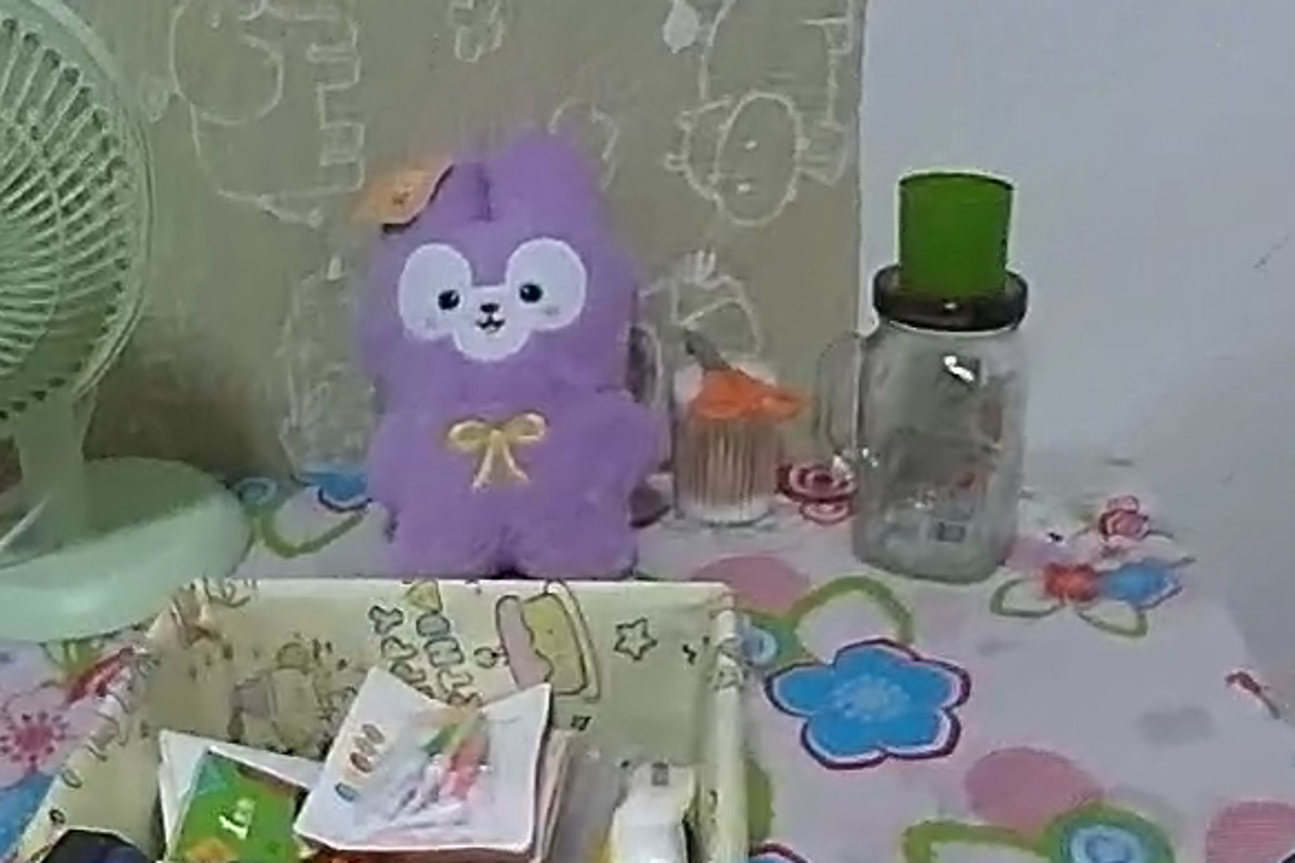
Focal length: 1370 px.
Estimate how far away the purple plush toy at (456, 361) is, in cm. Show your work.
Actual size ≈ 12.9 cm
Endpoints: (365, 368), (625, 350)
Size in pixels = sqrt((625 - 365)^2 + (368 - 350)^2) = 261 px
Depth = focal length * actual size / size in pixels = 1370 * 12.9 / 261 = 67.7 cm
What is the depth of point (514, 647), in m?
0.467
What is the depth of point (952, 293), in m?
0.607
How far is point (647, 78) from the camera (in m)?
0.694
